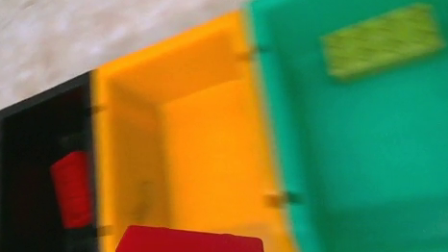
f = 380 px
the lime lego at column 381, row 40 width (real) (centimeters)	3.4
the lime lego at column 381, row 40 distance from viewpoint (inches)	9.5
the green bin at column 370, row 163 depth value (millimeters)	249
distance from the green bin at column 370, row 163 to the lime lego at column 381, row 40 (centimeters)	8.0
